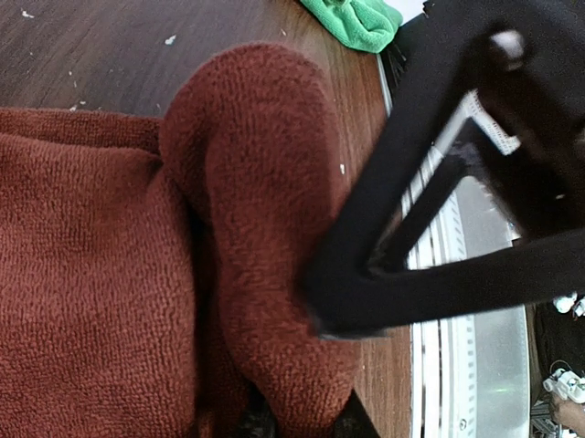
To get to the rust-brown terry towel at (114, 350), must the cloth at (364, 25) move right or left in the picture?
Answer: left
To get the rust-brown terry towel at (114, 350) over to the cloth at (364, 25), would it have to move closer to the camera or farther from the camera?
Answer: farther
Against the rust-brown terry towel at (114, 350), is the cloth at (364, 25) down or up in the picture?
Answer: up
